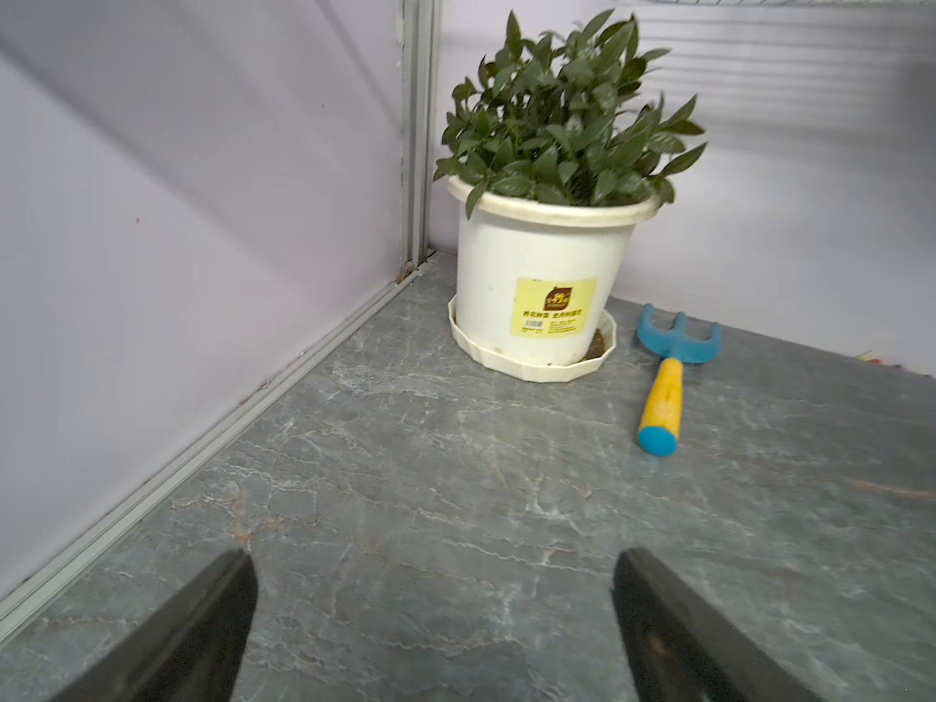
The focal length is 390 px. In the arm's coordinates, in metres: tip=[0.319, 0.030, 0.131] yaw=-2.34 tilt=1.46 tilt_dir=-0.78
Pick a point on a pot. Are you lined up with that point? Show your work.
Pot: at (535, 260)
Where the gripper would land if lowered straight down: below the image
Error right in the image ~ 0.083 m
Error up in the image ~ 0.226 m
Image right, in the arm's axes = (cos(yaw), sin(yaw)) = (cos(-2.34), sin(-2.34)) = (-0.696, -0.718)
Image up, in the arm's axes = (-sin(yaw), cos(yaw)) = (0.718, -0.696)
Move = error right * image right + error up * image up = 0.083 * (-0.696, -0.718) + 0.226 * (0.718, -0.696) = (0.104, -0.217) m
New position = tip + move = (0.319, 0.030) + (0.104, -0.217) = (0.423, -0.187) m
Distance to move = sqrt(0.104**2 + (-0.217)**2) = 0.241 m
Lined up (within 0.02 m)? 0.241 >= 0.02, so no
